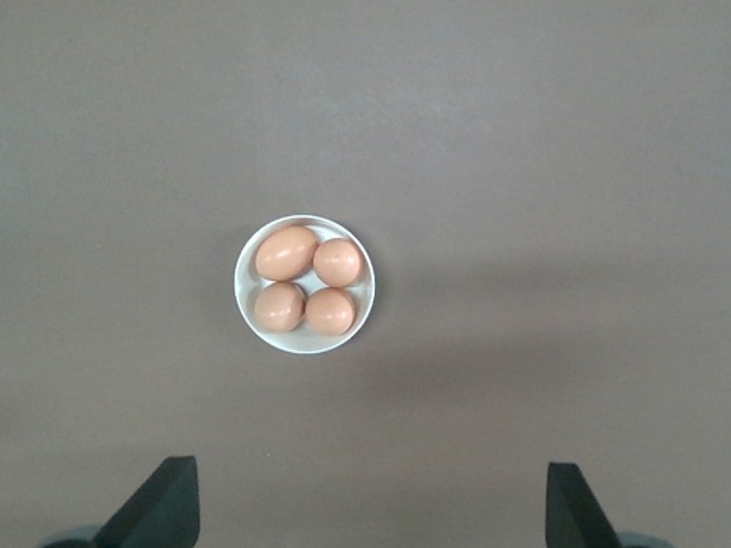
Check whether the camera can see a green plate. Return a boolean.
false
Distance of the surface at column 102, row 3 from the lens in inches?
21.0 inches
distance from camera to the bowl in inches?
20.8 inches
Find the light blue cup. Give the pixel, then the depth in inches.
can't see any light blue cup
